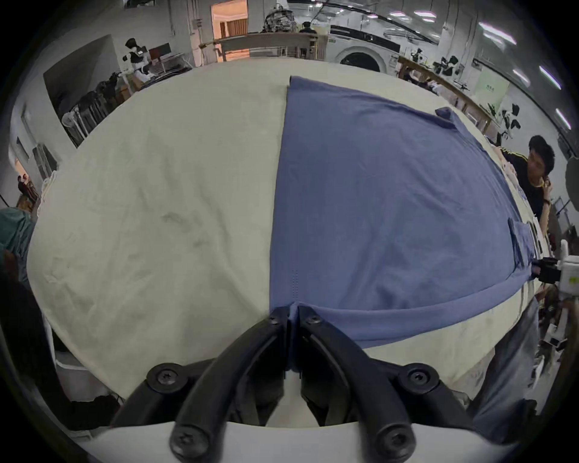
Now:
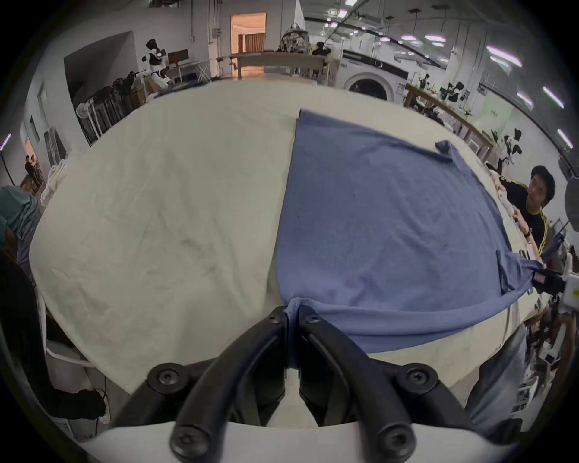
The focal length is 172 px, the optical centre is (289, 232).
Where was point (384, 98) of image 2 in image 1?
[377, 70]
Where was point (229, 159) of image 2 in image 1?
[218, 130]
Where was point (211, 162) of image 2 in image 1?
[199, 137]
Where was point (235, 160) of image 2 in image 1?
[225, 130]
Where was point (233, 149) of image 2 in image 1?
[222, 121]
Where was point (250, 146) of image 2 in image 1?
[240, 116]
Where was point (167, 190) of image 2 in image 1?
[154, 171]
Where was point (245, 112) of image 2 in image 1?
[232, 86]
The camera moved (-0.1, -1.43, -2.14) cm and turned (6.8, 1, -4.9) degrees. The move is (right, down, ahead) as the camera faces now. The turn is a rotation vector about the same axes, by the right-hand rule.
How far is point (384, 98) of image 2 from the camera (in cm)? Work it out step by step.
Same point in image 1: (377, 70)
Lens distortion: too large to triangulate
Estimated depth ≈ 100.9 cm
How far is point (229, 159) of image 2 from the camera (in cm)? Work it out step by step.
Same point in image 1: (218, 130)
Lens distortion: too large to triangulate
Estimated depth ≈ 23.5 cm
